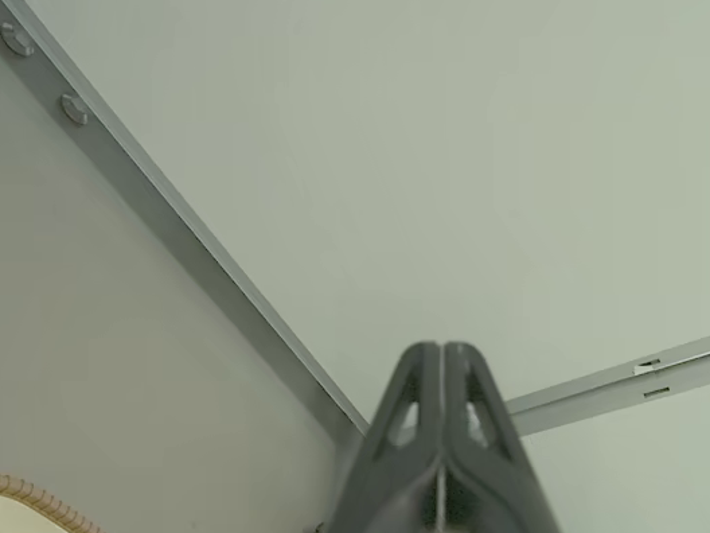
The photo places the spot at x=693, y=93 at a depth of 24.1 inches.
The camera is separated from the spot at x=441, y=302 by 31.0 inches.
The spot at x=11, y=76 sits 28.3 inches from the camera.
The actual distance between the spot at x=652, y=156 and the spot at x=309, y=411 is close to 22.1 inches.
